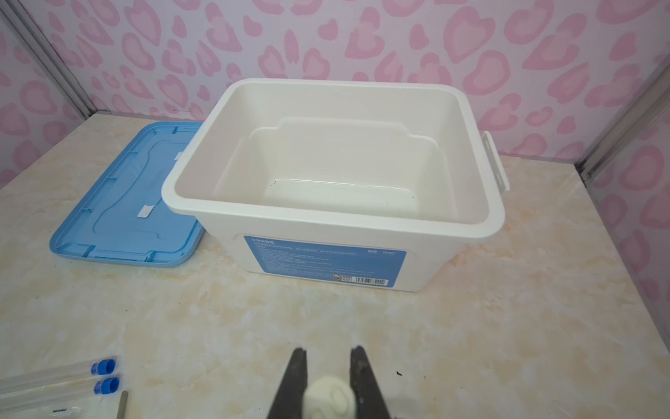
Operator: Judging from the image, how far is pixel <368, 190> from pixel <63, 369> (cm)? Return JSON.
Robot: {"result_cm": 48.8}
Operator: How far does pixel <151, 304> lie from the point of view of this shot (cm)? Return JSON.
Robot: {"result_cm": 36.0}
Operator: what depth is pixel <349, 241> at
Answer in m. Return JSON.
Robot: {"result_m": 0.266}
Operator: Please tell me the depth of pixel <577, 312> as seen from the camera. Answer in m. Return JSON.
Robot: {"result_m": 0.354}
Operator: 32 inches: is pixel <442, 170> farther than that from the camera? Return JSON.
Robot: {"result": false}
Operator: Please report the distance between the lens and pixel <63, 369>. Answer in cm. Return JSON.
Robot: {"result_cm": 31.0}
